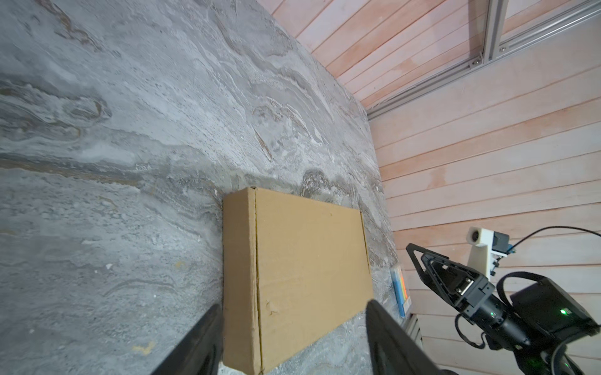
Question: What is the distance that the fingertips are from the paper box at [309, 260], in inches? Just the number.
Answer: 6.9

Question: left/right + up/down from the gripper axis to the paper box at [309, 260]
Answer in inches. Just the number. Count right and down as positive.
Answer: (0.8, 4.0)

